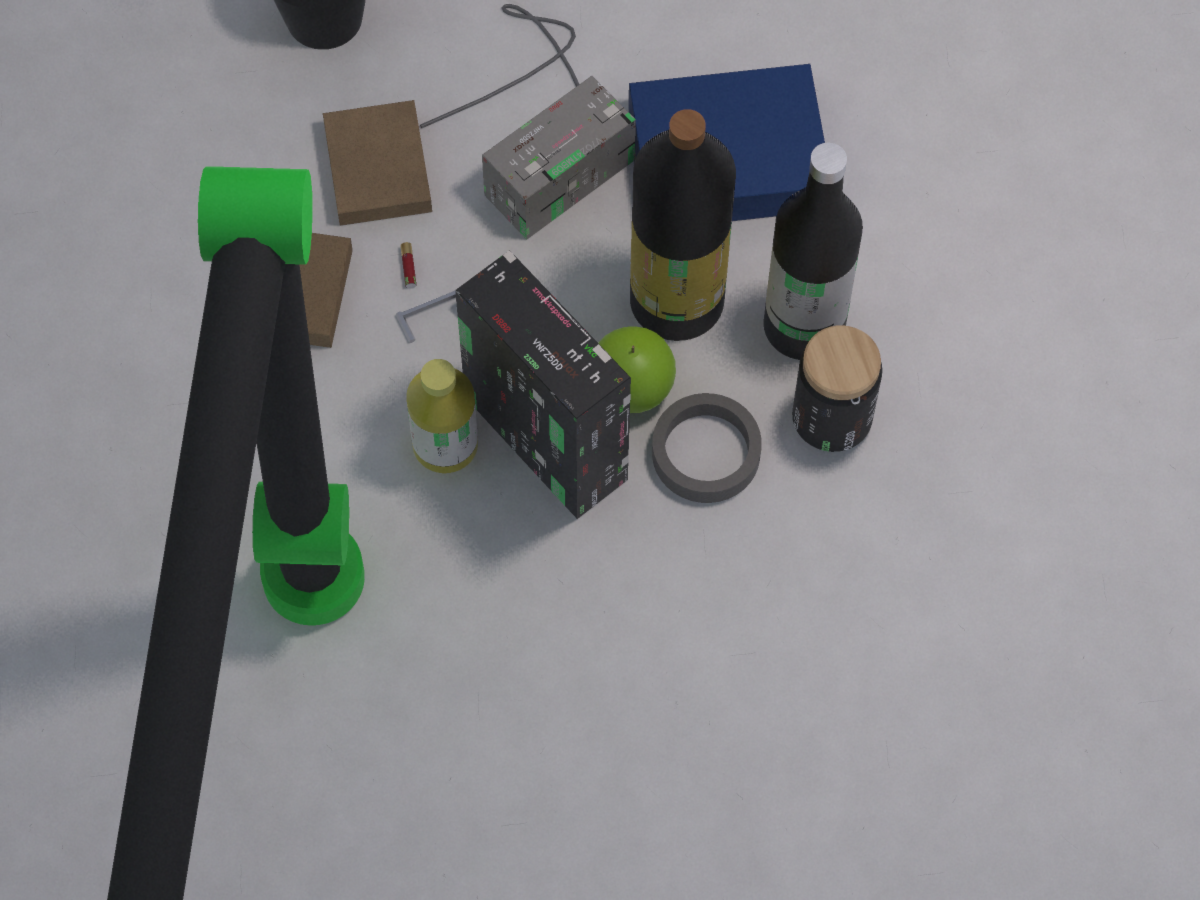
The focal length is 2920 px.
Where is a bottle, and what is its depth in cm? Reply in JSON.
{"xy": [442, 417], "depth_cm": 253.4}
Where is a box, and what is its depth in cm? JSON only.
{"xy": [325, 285], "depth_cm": 268.0}
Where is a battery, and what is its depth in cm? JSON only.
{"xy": [408, 265], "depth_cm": 270.6}
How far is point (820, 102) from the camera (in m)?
2.793
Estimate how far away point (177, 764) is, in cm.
204.0
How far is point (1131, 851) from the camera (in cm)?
248.5
